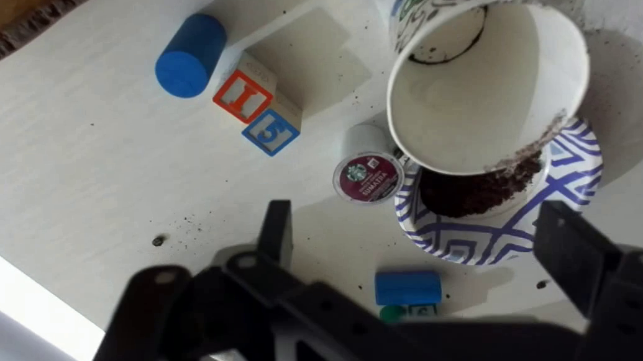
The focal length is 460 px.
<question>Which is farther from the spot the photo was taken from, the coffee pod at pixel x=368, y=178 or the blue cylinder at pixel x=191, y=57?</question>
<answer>The coffee pod</answer>
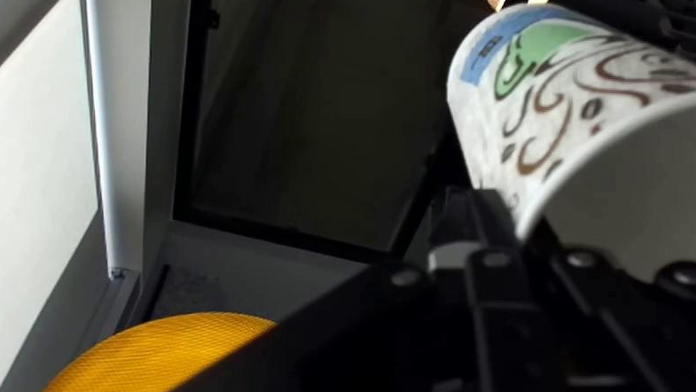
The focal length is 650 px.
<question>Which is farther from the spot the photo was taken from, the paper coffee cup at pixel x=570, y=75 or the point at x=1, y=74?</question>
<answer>The point at x=1, y=74</answer>
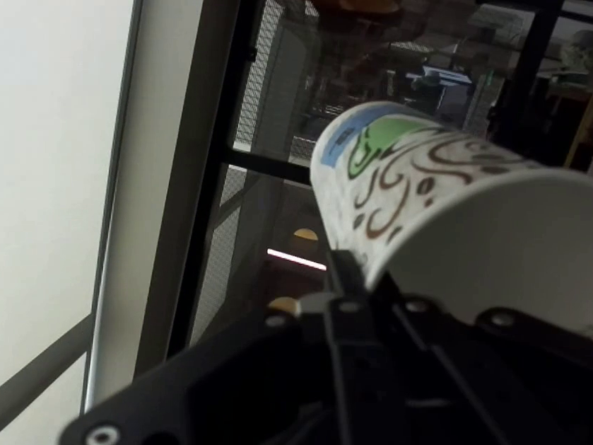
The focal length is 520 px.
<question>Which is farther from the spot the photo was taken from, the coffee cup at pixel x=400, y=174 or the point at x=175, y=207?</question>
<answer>The point at x=175, y=207</answer>
